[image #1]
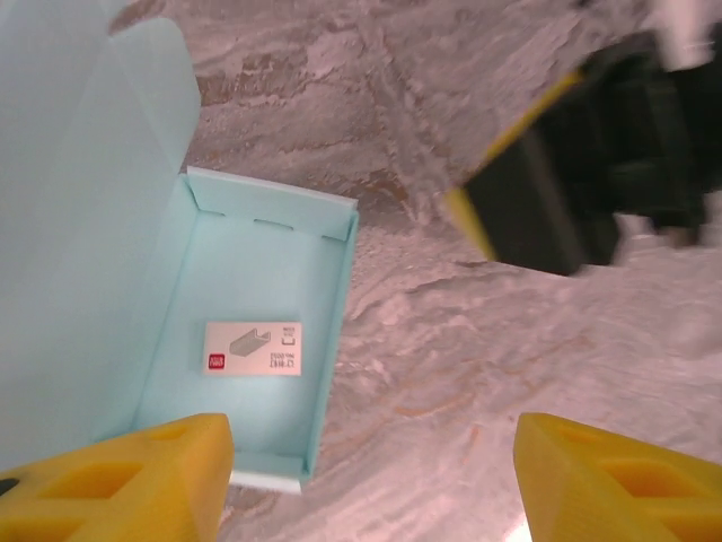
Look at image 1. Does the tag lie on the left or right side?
left
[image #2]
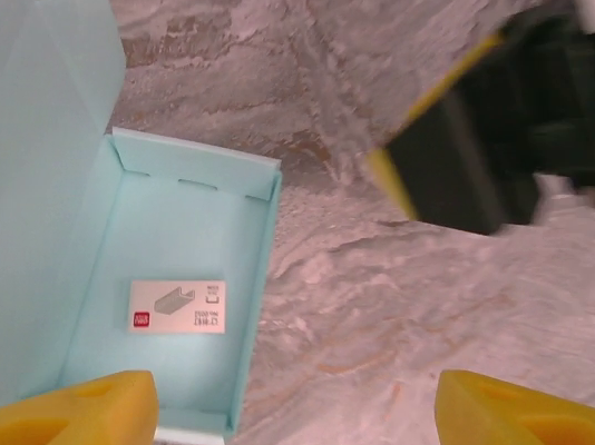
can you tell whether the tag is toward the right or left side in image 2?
left
